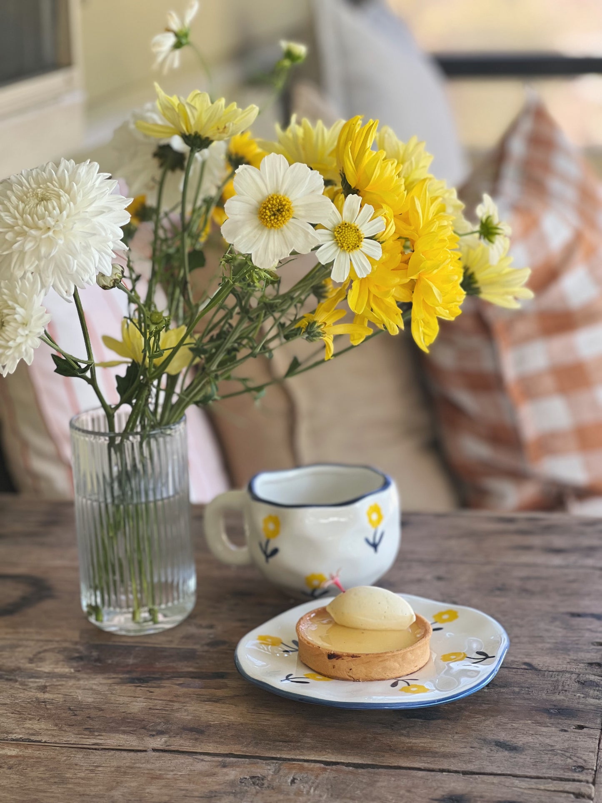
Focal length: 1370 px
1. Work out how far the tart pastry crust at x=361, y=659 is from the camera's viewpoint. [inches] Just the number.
30.4
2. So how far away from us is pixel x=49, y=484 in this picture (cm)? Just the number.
117.2
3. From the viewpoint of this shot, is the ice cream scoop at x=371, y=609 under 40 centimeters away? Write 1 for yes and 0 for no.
0
